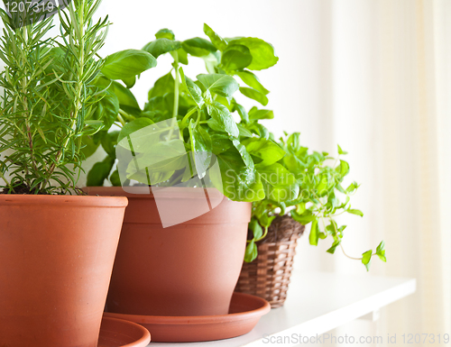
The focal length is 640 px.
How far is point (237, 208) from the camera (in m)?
0.646
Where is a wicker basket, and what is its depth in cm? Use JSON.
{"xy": [270, 271], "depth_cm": 79.2}
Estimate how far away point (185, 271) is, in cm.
61.8
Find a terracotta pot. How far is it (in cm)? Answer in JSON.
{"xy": [178, 252], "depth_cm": 61.7}
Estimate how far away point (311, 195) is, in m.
0.780
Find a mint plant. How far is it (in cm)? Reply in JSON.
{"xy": [310, 199], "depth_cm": 77.2}
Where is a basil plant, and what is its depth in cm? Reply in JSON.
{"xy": [194, 113], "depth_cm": 68.9}
